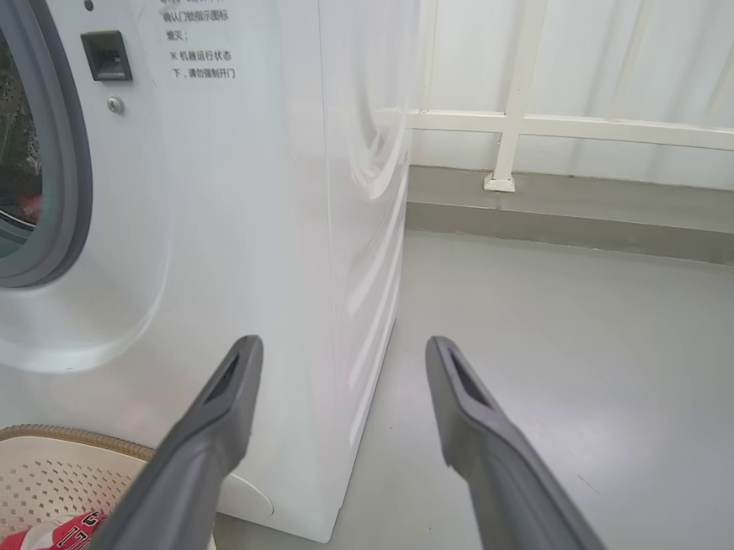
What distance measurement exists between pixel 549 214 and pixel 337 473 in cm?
85.4

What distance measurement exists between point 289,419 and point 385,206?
0.875 ft

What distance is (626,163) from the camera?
3.945 feet

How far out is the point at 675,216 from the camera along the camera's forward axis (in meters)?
1.027

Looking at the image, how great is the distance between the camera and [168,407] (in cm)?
33.3

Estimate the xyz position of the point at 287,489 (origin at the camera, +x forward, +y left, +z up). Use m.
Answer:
(0.365, 0.074, -0.201)

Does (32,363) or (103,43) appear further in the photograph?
(32,363)

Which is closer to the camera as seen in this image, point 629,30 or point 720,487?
point 720,487

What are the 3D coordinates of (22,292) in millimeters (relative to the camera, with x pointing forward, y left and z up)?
(328, 298, -13)

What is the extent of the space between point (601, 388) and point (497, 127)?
68.9cm

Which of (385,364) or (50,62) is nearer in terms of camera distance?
(50,62)

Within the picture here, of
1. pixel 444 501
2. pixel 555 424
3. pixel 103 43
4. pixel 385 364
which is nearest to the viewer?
pixel 103 43

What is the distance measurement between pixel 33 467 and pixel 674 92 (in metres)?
1.430

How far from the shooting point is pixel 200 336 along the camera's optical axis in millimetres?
273

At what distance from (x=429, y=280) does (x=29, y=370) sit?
0.734m

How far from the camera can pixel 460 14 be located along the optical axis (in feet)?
3.469

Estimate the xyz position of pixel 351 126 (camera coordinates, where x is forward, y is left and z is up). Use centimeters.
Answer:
(29.0, 1.1, 10.0)

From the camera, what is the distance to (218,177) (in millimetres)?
205

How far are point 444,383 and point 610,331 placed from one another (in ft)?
2.684

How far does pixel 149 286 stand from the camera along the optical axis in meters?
0.278

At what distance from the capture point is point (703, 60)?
3.311 feet

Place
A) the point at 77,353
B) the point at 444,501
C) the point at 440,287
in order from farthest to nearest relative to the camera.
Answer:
the point at 440,287 > the point at 444,501 > the point at 77,353

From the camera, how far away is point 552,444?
1.880 ft
